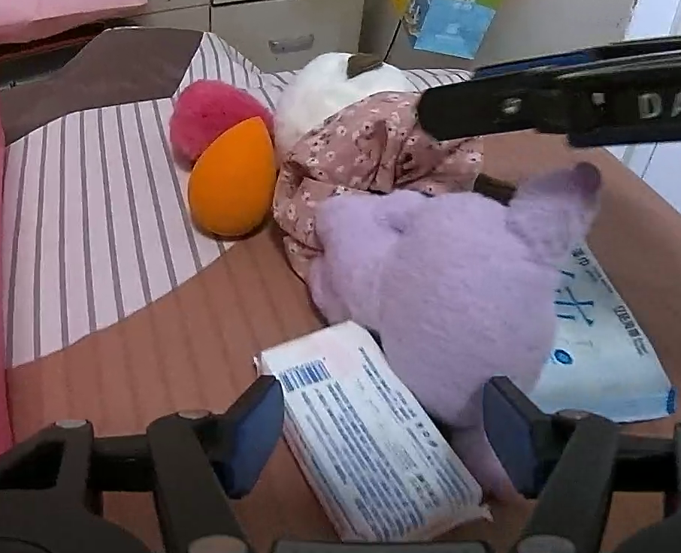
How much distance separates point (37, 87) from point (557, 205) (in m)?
0.435

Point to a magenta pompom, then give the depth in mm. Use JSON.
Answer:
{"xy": [207, 117], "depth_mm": 267}

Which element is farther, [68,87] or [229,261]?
[68,87]

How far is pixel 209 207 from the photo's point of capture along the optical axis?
241 millimetres

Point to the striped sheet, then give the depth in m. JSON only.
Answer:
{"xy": [110, 215], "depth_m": 0.258}

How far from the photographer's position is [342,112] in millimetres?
223

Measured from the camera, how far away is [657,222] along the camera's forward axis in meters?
0.311

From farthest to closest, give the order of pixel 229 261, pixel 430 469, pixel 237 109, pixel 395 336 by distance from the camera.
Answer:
pixel 237 109, pixel 229 261, pixel 395 336, pixel 430 469

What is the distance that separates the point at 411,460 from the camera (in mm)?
159

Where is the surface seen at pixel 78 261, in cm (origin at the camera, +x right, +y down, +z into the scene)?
(-11.8, -0.6, 23.3)

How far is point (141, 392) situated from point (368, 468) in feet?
0.286

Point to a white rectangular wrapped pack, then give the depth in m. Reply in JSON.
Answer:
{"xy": [373, 433], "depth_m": 0.165}

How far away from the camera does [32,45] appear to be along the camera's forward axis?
27.78 inches

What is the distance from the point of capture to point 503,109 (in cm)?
14.8

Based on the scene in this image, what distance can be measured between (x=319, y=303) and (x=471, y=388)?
73 millimetres

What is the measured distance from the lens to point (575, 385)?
0.611ft

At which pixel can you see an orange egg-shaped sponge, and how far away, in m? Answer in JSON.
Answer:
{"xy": [231, 188], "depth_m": 0.237}

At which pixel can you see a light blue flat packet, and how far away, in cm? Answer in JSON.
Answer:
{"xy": [598, 335], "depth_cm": 20.7}

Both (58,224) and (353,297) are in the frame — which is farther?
(58,224)

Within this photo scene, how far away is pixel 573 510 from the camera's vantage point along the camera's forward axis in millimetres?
68

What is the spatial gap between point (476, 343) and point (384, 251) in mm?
44

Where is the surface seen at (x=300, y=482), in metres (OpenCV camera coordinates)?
(-0.014, 0.066, 0.172)

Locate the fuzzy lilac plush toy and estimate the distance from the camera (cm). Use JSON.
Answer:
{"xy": [440, 282], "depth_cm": 16.2}
